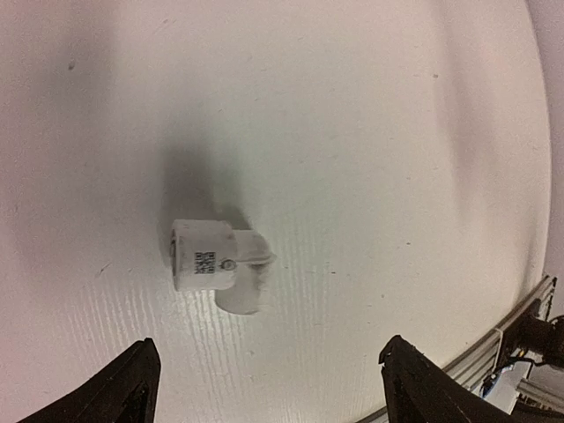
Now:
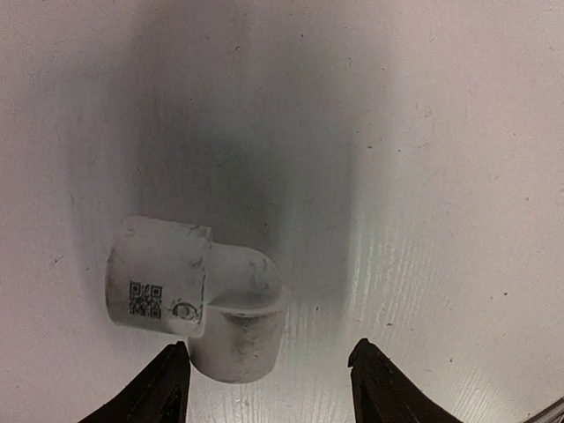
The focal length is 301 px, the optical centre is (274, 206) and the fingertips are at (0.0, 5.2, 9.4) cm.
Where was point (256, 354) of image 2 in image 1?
[265, 290]
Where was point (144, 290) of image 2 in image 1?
[204, 256]
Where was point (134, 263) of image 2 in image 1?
[195, 242]
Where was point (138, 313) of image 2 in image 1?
[200, 272]
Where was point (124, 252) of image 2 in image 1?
[187, 237]
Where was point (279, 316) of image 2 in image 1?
[274, 263]
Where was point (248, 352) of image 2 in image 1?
[261, 288]
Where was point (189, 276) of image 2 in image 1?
[229, 243]
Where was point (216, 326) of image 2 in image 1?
[242, 275]
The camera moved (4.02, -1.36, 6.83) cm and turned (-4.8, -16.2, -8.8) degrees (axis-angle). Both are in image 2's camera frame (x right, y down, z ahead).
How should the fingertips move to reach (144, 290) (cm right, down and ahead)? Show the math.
Match in image 1: (204, 256)
Lens distortion: large, but it mostly cancels out here
Without the rotation = (204, 256) rotated by (4.8, 16.2, 8.8) degrees = (286, 225)
Parallax in x = 286 - 144 = 142 px
Pixels from centre = 286 - 274 = 12 px
Depth = (focal length × move right - pixels from centre × move ahead) / parallax = (301 × 4.02 - 12 × 6.83) / 142 = (1210.02 - 81.96) / 142 = 1128.06 / 142 = 7.9 cm
Right of the camera ≈ -3.8 cm
Down from the camera ≈ 2.4 cm
Offset = (right, down, depth) - fingertips = (-3.8, 2.4, 7.9) - (0.0, 5.2, 9.4) = (-3.8, -2.8, -1.5) cm
Between the fingers? no
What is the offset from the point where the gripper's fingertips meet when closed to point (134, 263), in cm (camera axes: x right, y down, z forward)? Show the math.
Match in image 1: (195, 242)
Lens distortion: large, but it mostly cancels out here
Without the rotation = (195, 242) rotated by (4.8, 16.2, 8.8) degrees = (279, 210)
Parallax in x = 279 - 134 = 145 px
Pixels from centre = 279 - 274 = 5 px
Depth = (focal length × move right - pixels from centre × move ahead) / parallax = (301 × 4.02 - 5 × 6.83) / 145 = (1210.02 - 34.15) / 145 = 1175.87 / 145 = 8.1 cm
Right of the camera ≈ -4.2 cm
Down from the camera ≈ 1.7 cm
Offset = (right, down, depth) - fingertips = (-4.2, 1.7, 8.1) - (0.0, 5.2, 9.4) = (-4.2, -3.5, -1.3) cm
Between the fingers? no
